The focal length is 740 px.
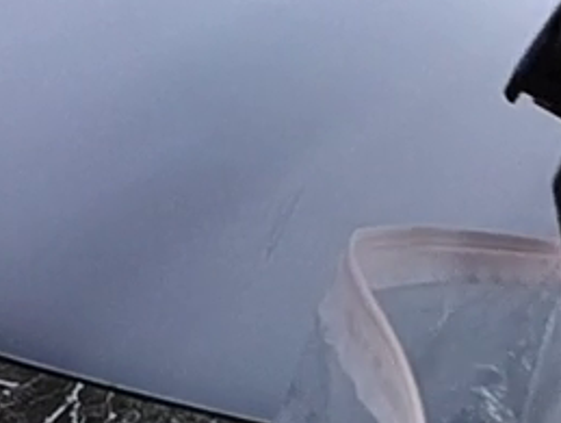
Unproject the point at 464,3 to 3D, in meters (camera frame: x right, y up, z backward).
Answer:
(0.152, 0.177, -0.597)

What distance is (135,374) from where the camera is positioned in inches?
28.17

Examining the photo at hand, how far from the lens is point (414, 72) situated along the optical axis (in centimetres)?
61.6

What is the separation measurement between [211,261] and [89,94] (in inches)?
7.31

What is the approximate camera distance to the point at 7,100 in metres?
0.646

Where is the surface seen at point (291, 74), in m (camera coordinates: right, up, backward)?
(0.008, 0.115, -0.624)

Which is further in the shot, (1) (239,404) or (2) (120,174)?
(1) (239,404)

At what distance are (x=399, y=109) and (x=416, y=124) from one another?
20mm

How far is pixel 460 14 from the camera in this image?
600mm

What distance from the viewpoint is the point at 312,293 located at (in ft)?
2.221

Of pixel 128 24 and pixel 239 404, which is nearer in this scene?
pixel 128 24

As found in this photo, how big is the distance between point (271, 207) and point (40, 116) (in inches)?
8.91

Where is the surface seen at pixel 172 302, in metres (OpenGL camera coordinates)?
(-0.102, -0.084, -0.690)

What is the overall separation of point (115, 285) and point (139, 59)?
0.689 ft

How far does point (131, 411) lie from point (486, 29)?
1.453 feet

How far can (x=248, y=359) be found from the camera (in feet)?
2.302

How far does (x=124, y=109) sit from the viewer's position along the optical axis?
64.1 cm

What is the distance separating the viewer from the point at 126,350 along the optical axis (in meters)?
0.708

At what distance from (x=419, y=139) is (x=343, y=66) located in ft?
0.299

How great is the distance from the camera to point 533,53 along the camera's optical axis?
21.4 centimetres
